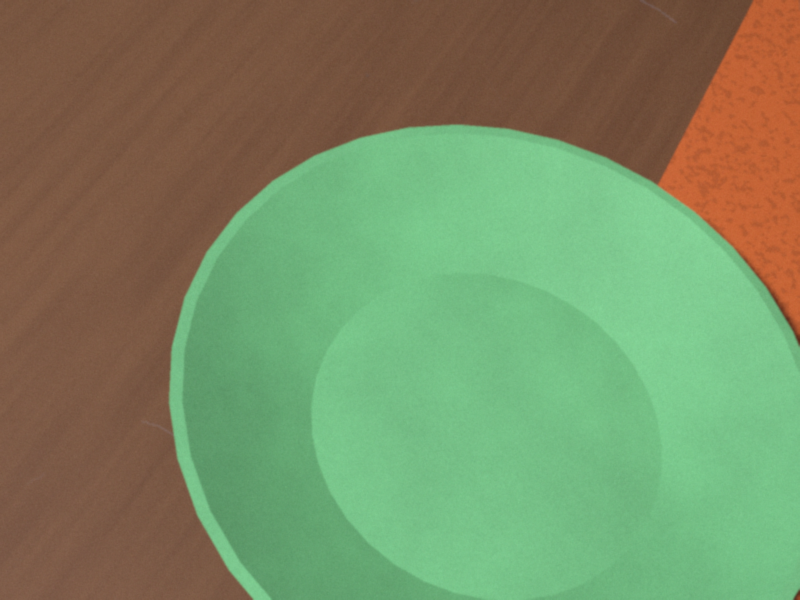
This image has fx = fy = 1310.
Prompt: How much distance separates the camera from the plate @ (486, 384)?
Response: 34.7 centimetres.

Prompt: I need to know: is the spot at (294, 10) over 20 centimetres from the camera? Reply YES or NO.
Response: YES.

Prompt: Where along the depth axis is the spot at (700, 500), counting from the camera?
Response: 33.5 centimetres.

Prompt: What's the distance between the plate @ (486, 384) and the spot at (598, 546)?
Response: 5.1 centimetres.

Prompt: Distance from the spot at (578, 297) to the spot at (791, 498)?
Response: 7.9 centimetres.

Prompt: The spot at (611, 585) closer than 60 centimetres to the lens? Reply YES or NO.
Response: YES.

